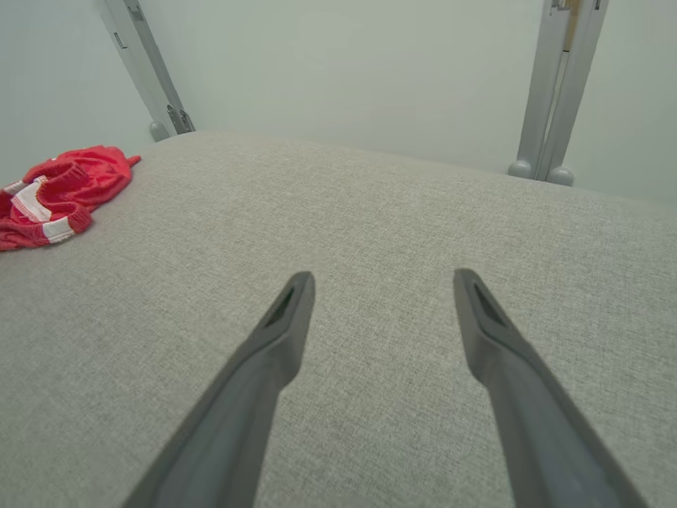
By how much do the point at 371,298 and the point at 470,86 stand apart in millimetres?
491

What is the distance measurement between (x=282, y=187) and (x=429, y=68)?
39.3cm

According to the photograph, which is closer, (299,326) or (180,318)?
(299,326)

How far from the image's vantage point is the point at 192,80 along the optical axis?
968 millimetres

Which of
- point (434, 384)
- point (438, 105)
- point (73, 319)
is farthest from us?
point (438, 105)

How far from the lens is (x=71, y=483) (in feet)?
0.61

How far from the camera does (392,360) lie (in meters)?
0.19

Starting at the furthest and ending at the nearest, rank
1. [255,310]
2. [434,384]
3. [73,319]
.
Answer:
[73,319] > [255,310] > [434,384]

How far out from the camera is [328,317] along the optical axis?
22.3 centimetres

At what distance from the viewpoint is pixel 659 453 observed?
137mm

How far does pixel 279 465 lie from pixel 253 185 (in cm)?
27.4

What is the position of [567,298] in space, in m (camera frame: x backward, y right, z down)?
(-0.203, 0.142, 0.027)

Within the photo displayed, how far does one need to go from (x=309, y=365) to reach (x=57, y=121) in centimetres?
92.9

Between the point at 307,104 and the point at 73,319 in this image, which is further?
the point at 307,104

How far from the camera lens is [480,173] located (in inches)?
13.69

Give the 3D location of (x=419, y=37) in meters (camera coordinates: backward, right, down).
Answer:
(-0.557, 0.133, -0.356)

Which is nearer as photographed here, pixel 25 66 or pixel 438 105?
pixel 438 105

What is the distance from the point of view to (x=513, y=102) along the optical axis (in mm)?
532

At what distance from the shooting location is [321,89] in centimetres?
74.1

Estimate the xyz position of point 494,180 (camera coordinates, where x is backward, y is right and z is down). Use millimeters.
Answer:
(-329, 154, -72)

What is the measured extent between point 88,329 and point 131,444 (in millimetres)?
106

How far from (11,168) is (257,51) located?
1.889 feet

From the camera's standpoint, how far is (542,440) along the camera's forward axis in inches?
2.26
